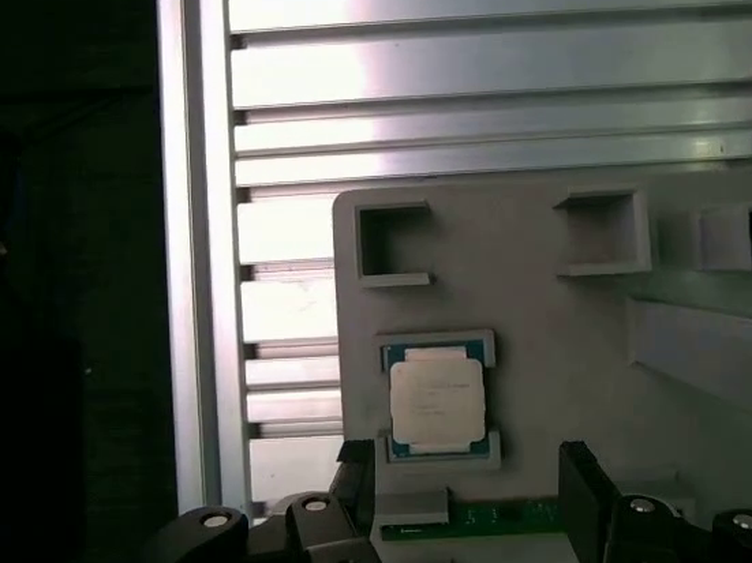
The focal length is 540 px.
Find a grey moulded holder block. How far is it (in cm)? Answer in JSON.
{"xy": [608, 217], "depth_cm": 26.1}
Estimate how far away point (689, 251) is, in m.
0.266
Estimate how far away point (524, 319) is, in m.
0.266
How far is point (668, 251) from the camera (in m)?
0.267
